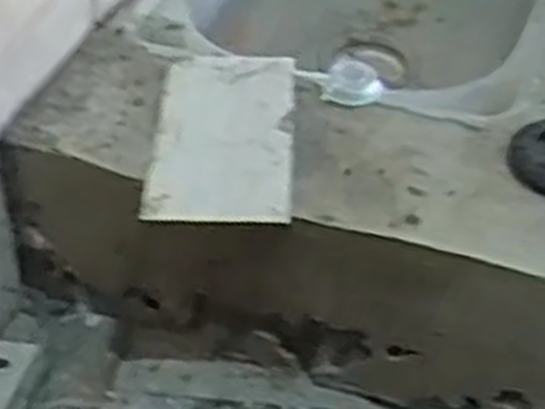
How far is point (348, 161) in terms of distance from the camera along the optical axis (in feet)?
2.831

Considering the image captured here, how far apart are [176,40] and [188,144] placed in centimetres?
20.1

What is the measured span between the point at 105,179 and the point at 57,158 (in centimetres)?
4.1

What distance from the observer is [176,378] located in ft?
3.022

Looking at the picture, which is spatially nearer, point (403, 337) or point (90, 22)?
point (403, 337)

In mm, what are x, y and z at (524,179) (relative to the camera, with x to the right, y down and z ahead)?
(197, -20, 858)

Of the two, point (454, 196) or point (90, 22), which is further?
point (90, 22)

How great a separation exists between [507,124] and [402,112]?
3.40 inches

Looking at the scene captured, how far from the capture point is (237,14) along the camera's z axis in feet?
3.991

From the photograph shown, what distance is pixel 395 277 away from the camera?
0.815 m

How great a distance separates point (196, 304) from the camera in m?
0.921

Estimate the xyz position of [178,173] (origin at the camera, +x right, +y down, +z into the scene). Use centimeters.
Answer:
(-6.9, -2.2, 80.5)

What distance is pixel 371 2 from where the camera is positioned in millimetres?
1260

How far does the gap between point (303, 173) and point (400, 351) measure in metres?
0.160

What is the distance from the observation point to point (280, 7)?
4.066 ft

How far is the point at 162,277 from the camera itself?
910 mm

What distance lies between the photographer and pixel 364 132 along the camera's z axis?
2.931 ft

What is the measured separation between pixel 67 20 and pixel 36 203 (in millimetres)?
160

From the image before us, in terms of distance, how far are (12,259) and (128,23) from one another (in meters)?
0.241

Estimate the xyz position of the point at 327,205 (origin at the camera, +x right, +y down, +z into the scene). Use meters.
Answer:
(0.041, 0.000, 0.819)

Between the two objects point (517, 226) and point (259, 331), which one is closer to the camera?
point (517, 226)
